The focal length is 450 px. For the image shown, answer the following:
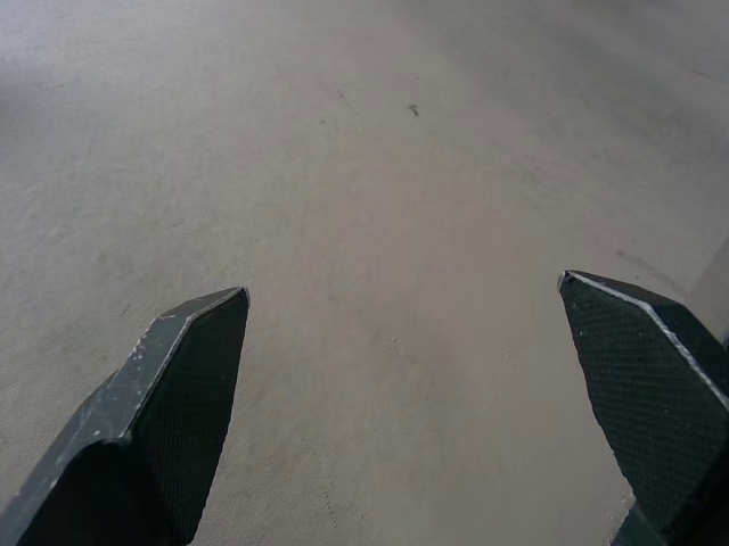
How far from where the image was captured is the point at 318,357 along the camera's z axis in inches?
5.32

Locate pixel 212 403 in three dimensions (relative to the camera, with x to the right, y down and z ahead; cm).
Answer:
(-2.7, 2.3, 8.0)

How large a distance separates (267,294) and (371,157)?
8.1 centimetres

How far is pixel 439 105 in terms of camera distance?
22.3cm

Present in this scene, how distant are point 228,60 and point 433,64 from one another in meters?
0.11

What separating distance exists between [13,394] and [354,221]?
0.11m

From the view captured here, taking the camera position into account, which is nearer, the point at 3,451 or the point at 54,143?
the point at 3,451

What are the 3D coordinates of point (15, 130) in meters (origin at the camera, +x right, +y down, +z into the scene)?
(-0.125, -0.052, 0.158)

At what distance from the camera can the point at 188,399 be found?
0.233 feet

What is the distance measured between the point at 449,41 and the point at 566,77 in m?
0.08

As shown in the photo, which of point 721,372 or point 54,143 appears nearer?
point 721,372

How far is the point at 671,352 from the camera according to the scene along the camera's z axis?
6.5 cm

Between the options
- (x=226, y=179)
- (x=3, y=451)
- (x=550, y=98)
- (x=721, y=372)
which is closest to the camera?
(x=721, y=372)

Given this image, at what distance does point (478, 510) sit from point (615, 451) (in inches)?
2.08

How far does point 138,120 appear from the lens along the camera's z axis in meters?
0.17

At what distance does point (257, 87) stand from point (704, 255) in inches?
8.71

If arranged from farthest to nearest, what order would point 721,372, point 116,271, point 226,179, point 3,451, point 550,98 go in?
point 550,98 > point 226,179 > point 116,271 > point 3,451 > point 721,372

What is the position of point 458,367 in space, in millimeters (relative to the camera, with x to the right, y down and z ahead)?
(30, 30, 143)

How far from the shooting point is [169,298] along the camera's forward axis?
13.4 cm

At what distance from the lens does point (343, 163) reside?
185 millimetres

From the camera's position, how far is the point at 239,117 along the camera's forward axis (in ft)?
0.61

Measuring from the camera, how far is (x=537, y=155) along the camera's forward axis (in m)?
0.22

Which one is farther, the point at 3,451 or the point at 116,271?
the point at 116,271
